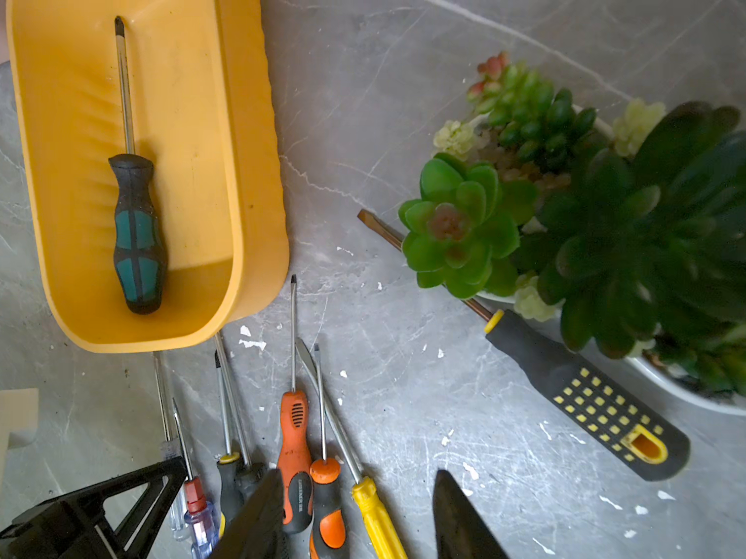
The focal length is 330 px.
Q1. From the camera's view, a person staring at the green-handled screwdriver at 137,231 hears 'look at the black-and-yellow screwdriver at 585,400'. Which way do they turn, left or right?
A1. Right.

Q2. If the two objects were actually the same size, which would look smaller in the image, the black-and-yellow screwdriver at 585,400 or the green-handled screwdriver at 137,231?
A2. The green-handled screwdriver.

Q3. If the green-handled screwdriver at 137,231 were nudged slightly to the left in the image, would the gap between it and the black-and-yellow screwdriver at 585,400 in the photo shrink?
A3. No.

